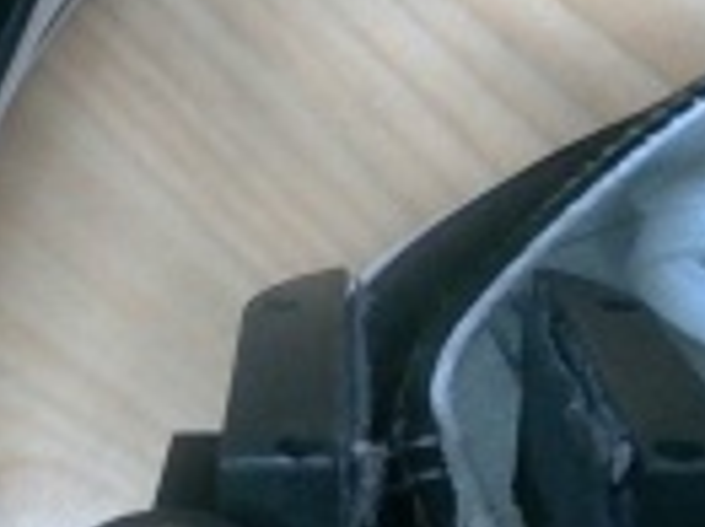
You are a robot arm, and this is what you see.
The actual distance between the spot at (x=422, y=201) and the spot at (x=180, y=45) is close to 45 mm.
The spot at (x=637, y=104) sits 184 mm from the camera.
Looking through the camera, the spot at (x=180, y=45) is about 184 mm away.
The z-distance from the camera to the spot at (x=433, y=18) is 186 mm.
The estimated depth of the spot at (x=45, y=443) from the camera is 167 mm.
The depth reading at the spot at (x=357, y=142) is 181 mm.
